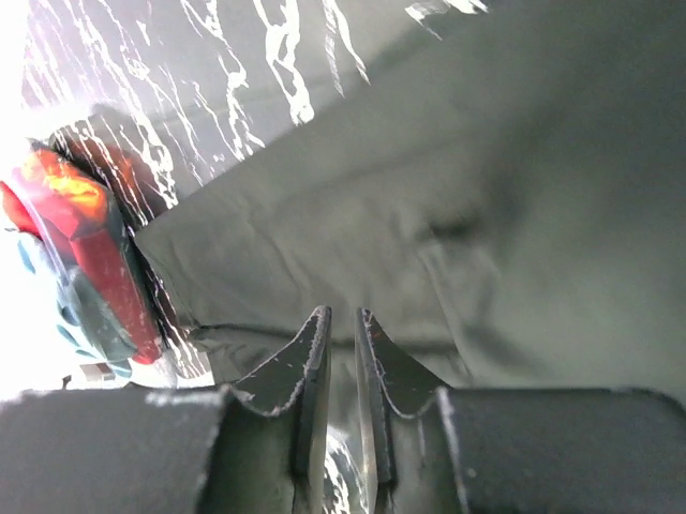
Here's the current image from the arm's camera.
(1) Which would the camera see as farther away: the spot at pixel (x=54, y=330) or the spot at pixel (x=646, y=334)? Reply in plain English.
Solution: The spot at pixel (x=54, y=330), by depth.
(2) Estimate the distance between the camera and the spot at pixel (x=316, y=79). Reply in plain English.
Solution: Roughly 204 mm from the viewpoint.
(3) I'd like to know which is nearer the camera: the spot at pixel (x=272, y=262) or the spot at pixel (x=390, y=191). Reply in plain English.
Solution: The spot at pixel (x=390, y=191) is nearer the lens.
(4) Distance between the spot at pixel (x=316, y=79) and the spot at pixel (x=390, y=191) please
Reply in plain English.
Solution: Estimated: 65 mm.
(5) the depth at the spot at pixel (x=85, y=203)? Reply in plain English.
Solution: The depth is 480 mm.
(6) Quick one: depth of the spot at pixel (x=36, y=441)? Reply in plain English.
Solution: The spot at pixel (x=36, y=441) sits about 32 mm away.
